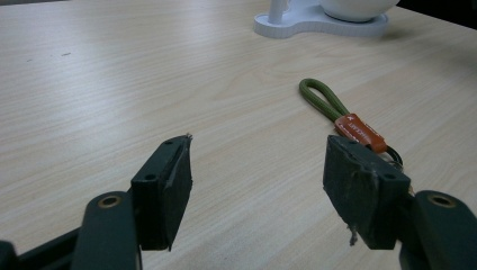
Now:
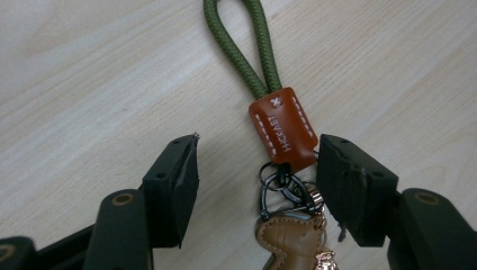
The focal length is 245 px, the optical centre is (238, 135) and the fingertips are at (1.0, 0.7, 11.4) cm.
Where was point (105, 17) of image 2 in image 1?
[250, 90]
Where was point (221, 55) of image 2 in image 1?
[310, 106]
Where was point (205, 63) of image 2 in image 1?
[303, 109]
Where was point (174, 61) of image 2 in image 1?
[286, 107]
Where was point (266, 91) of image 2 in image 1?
[341, 117]
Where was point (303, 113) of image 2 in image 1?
[368, 126]
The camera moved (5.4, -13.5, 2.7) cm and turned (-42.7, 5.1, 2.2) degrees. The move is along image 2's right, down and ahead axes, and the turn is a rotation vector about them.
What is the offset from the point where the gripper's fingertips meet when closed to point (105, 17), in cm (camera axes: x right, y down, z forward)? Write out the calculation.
Match in image 1: (250, 90)
Lens distortion: small
Corrected for the turn = (250, 90) rotated by (42.7, -5.1, -2.2) degrees = (219, -192)
Parallax in y = -192 - 17 = -209 px
Pixels from centre = -192 - 135 = -327 px
Depth = (focal length * move down - pixels from centre * move ahead) / parallax = (245 * (-13.5) - (-327) * 2.7) / (-209) = (-3307.5 - (-882.9)) / (-209) = -2424.6 / (-209) = 11.6 cm
Right of the camera = (x - centre x) * depth / focal length = (105 - 238) * 11.6 / 245 = -6.3 cm
Down from the camera = (y - centre y) * depth / focal length = (17 - 135) * 11.6 / 245 = -5.6 cm
From the fingertips = (right, down, depth) - fingertips = (-6.3, -5.6, 11.6) - (1.0, 0.7, 11.4) = (-7.3, -6.3, 0.2) cm
Between the fingers? no
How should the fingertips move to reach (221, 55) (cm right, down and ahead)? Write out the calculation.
Match in image 1: (310, 106)
Lens distortion: small
Corrected for the turn = (310, 106) rotated by (42.7, -5.1, -2.2) degrees = (310, -151)
Parallax in y = -151 - 55 = -206 px
Pixels from centre = -151 - 135 = -286 px
Depth = (focal length * move down - pixels from centre * move ahead) / parallax = (245 * (-13.5) - (-286) * 2.7) / (-206) = (-3307.5 - (-772.2)) / (-206) = -2535.3 / (-206) = 12.3 cm
Right of the camera = (x - centre x) * depth / focal length = (221 - 238) * 12.3 / 245 = -0.9 cm
Down from the camera = (y - centre y) * depth / focal length = (55 - 135) * 12.3 / 245 = -4.0 cm
From the fingertips = (right, down, depth) - fingertips = (-0.9, -4.0, 12.3) - (1.0, 0.7, 11.4) = (-1.9, -4.7, 0.9) cm
Between the fingers? no
